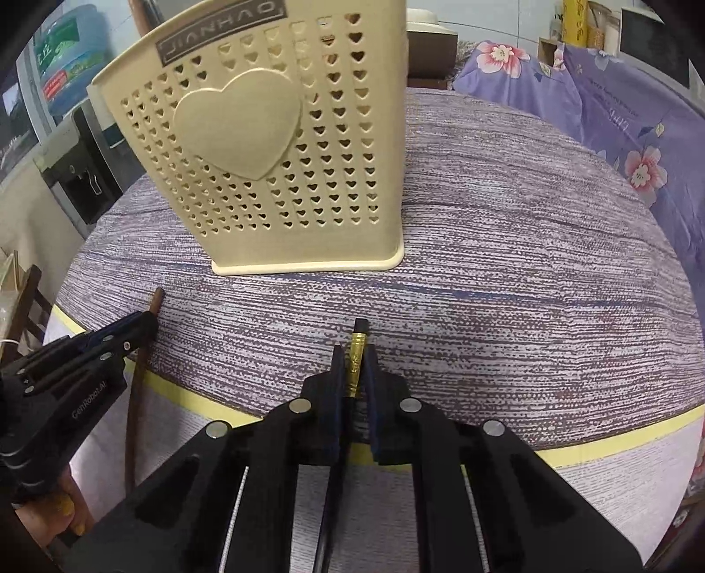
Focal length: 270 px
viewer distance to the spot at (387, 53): 6 cm
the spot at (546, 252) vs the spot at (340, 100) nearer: the spot at (340, 100)
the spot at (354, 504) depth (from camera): 9 cm
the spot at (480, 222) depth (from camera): 17 cm
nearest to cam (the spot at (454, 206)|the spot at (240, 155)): the spot at (240, 155)
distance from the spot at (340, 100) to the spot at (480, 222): 13 cm
